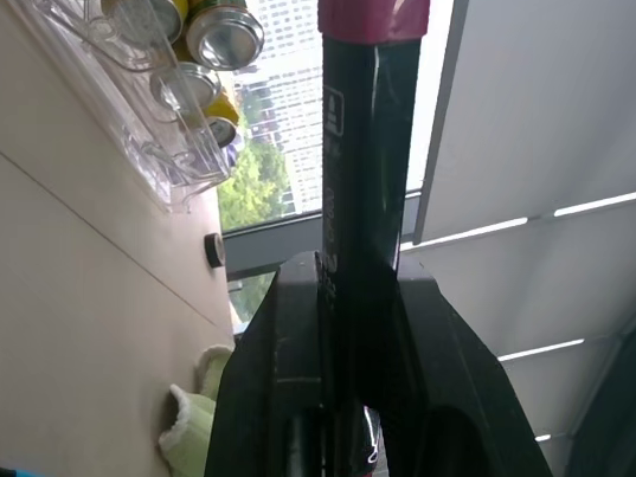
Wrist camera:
Query: please estimate depth for the spot at (432, 305)
Result: 7.2 cm.
Query: Quick one: how much further out is the spot at (164, 252) than the spot at (53, 237)?
Result: 17.4 cm.
Query: Depth ordering question: the spot at (113, 255) in front of the spot at (525, 27) relative to the camera?
Result: Yep.
Query: Check whether the spot at (10, 52) lies at a greater depth than the spot at (564, 59).
Result: Nope.
Query: Estimate how far the spot at (164, 252) lies from the spot at (113, 255) in the physical scene.
Result: 10.4 cm.
Query: Measure the straight-line distance from the spot at (53, 237) to the spot at (10, 52).
Result: 10.7 cm.
